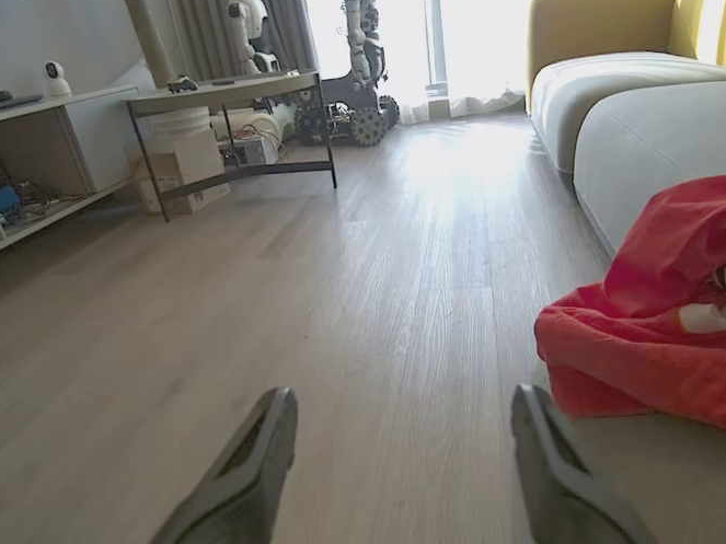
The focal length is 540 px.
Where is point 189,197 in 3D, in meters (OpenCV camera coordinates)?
(-0.760, -0.321, 2.506)

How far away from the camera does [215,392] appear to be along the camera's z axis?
1.108m

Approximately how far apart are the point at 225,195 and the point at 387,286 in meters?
1.524

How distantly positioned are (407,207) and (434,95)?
2193 millimetres

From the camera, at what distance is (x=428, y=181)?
2382 mm

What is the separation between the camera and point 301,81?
245.1cm

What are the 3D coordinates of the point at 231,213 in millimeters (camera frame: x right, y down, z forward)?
(-552, -237, 2383)

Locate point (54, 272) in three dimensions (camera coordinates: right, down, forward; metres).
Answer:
(-1.113, 0.006, 2.053)

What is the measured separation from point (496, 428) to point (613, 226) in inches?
22.02

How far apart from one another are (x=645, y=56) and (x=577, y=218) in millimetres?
887

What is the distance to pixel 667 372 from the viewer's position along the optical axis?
0.283 meters

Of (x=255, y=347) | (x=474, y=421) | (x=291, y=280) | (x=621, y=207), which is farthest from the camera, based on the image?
(x=291, y=280)

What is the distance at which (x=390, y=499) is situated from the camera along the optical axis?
757 millimetres

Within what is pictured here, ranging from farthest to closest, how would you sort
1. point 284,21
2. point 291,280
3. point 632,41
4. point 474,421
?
point 284,21, point 632,41, point 291,280, point 474,421

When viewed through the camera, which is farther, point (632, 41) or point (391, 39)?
point (391, 39)

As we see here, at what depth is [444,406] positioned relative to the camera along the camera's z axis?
929mm

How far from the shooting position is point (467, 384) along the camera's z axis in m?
0.980

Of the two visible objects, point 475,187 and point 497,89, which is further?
point 497,89

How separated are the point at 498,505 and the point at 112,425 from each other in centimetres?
75.3

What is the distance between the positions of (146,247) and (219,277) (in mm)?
580

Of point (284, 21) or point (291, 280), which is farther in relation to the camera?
point (284, 21)

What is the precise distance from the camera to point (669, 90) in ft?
4.465

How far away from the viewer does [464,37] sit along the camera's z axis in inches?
150.28
